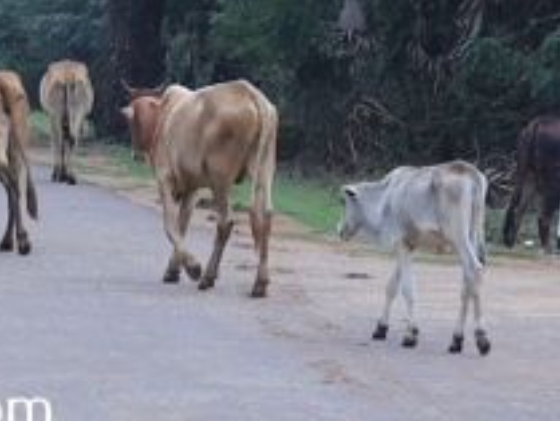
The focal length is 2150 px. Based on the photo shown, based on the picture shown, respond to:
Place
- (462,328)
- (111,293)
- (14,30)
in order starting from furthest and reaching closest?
(14,30), (111,293), (462,328)

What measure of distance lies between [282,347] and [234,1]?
26.9 metres

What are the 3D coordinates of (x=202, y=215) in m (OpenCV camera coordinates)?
(-0.83, 0.06, 22.92)

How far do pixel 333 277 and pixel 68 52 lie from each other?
113 feet

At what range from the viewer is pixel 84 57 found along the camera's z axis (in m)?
50.7

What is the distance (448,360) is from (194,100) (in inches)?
160

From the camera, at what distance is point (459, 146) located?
31.7m

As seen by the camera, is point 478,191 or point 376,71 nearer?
point 478,191

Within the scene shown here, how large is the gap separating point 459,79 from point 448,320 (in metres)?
16.5

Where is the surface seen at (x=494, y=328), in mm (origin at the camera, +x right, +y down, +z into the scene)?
(1356, 745, 13656)

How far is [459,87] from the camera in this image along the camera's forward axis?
3039 centimetres

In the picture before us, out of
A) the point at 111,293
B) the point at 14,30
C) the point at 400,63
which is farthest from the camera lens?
the point at 14,30

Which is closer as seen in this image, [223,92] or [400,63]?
[223,92]

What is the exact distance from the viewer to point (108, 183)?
28799 mm

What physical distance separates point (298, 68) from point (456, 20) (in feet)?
23.7

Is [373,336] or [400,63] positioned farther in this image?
[400,63]

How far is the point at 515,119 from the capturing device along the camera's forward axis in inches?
1191

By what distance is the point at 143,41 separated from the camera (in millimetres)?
40301

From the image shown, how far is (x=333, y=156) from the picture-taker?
118ft

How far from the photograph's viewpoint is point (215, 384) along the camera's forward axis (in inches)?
419

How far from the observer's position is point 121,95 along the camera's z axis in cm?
4039

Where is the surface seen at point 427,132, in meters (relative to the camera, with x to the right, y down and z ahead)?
(2.21, -1.17, 32.26)

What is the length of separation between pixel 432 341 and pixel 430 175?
1.05 m
